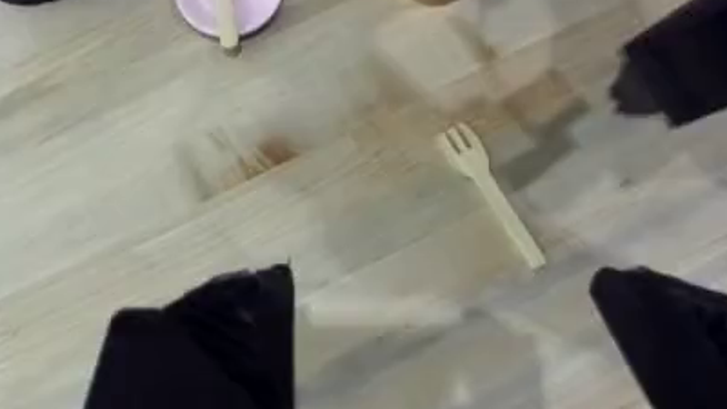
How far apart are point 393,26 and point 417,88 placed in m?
0.051

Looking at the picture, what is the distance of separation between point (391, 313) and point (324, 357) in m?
0.054

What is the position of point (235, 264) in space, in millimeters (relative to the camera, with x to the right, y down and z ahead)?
(-88, 41, 446)

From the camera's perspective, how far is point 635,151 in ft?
1.601

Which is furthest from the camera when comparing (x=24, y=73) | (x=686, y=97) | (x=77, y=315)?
(x=24, y=73)

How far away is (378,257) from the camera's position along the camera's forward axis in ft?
1.494

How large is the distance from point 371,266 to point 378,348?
0.055 m

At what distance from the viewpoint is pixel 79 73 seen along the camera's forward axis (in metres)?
0.469

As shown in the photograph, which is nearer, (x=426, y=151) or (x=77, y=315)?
(x=77, y=315)

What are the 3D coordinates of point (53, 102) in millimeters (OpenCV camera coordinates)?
(-224, -74, 462)

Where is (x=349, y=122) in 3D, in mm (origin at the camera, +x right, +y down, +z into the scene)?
(-10, -58, 477)

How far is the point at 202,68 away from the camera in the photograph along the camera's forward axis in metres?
0.478

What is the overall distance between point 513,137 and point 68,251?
322 mm

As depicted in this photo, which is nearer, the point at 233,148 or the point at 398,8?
the point at 233,148

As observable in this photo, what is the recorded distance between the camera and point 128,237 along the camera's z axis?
1.457 feet

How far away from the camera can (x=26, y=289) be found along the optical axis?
429 mm

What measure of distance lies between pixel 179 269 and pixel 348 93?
0.570 ft

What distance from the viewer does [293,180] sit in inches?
18.24

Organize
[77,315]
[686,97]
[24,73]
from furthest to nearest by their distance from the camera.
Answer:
1. [24,73]
2. [77,315]
3. [686,97]

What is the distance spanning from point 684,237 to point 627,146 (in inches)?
2.85

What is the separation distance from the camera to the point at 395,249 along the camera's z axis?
0.458m

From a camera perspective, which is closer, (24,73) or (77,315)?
(77,315)

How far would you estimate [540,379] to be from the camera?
1.461ft
